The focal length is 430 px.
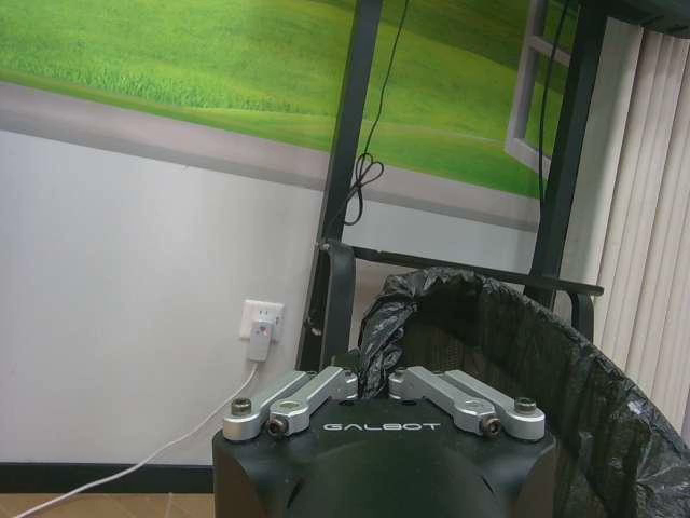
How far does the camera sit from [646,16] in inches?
33.90

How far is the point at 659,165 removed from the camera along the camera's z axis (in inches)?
38.40

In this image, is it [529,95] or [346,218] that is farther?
[529,95]

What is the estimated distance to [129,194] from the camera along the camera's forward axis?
0.824 m

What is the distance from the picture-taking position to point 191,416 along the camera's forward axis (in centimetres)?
89.5

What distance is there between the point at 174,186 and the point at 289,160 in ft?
0.783

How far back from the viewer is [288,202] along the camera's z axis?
904mm

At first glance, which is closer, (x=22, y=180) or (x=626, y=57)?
(x=22, y=180)

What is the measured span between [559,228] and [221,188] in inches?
29.20

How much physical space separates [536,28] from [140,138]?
940mm

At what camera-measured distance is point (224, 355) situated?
901mm

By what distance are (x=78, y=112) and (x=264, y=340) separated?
56.2 centimetres

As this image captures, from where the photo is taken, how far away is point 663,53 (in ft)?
3.116

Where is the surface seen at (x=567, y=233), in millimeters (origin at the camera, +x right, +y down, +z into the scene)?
(545, -77, 1042)

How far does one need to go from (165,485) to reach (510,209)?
1.006 m

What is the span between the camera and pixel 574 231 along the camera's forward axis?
40.03 inches

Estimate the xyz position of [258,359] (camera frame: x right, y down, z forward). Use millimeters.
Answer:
(-186, 199, 883)

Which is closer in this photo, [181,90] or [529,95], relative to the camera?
[181,90]

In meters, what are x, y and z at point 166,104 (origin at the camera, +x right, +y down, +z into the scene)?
(-0.354, -0.314, 0.824)

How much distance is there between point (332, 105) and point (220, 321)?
518 mm

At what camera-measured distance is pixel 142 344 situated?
857 millimetres
